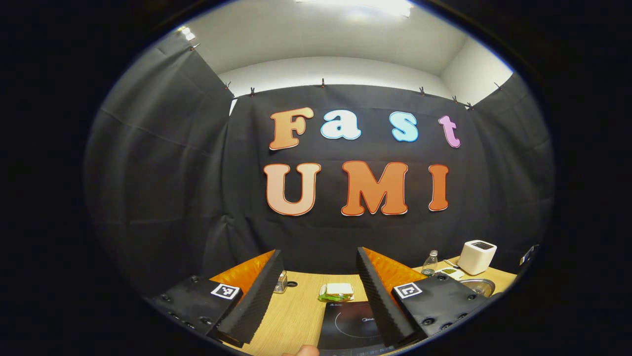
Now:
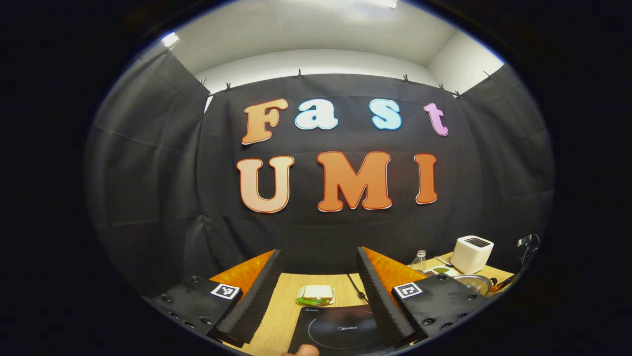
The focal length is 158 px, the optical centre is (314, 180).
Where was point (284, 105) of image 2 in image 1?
[310, 113]
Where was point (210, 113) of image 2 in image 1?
[235, 117]
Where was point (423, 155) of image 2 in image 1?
[437, 166]
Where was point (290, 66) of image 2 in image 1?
[312, 74]
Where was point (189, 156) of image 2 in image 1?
[215, 157]
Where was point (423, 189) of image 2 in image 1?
[435, 197]
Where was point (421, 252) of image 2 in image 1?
[434, 252]
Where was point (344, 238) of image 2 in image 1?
[363, 240]
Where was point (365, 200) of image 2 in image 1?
[384, 206]
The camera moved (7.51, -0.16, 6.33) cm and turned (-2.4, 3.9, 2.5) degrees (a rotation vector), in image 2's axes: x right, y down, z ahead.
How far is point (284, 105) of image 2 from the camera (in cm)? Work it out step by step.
Same point in image 1: (310, 113)
Lens distortion: too large to triangulate
Depth ≈ 89.7 cm
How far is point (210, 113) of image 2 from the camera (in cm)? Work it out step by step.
Same point in image 1: (235, 117)
Lens distortion: too large to triangulate
Depth ≈ 88.8 cm
